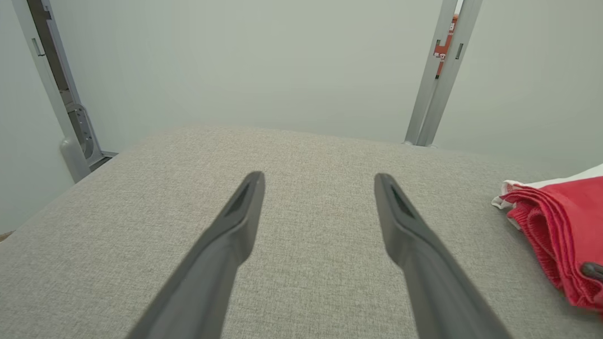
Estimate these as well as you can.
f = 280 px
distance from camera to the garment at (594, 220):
23.1 centimeters
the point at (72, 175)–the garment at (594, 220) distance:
95.2 centimeters
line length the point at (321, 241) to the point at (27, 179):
67.1 centimeters
